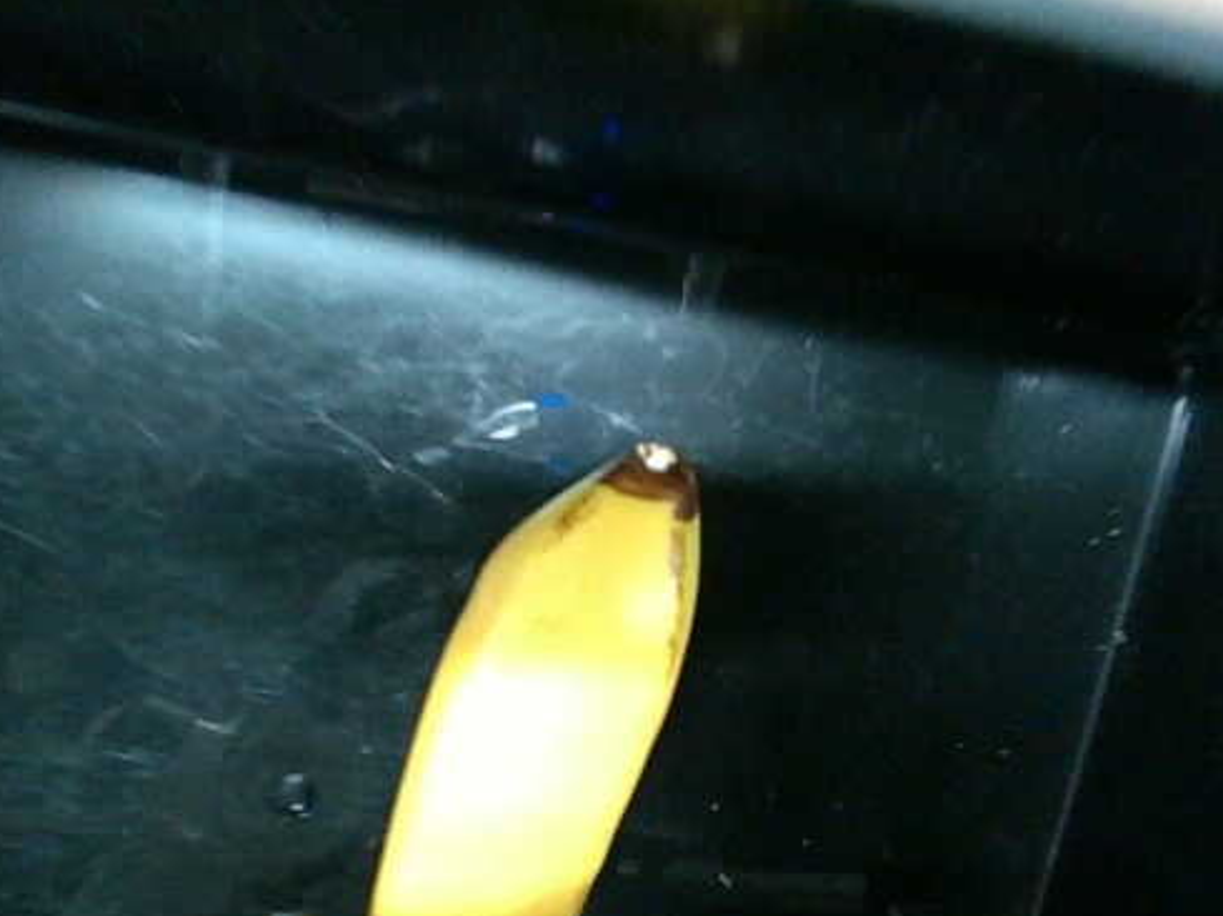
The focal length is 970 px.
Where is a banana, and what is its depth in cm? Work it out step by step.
Pixel: (518, 829)
Opposite edges: (404, 778), (619, 824)
Span in pixels = sqrt((619 - 404)^2 + (824 - 778)^2) = 220 px
Physical span: about 3.6 cm
Depth = focal length * physical span / span in pixels = 970 * 3.6 / 220 = 15.9 cm
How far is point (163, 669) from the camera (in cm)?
17.5
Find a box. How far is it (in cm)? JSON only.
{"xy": [113, 454], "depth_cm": 16.5}
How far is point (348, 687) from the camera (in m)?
0.179
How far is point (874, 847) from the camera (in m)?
0.196
